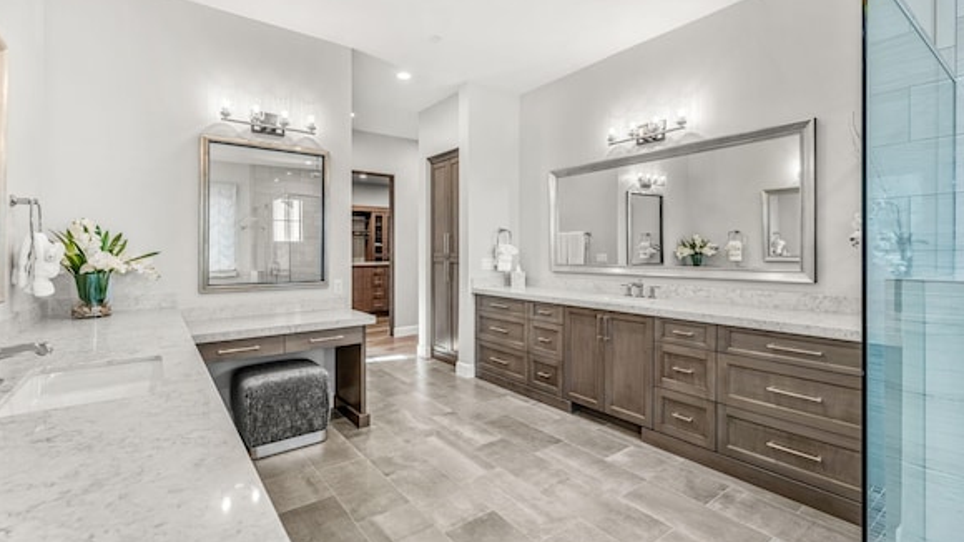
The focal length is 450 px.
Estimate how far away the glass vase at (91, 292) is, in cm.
247.9
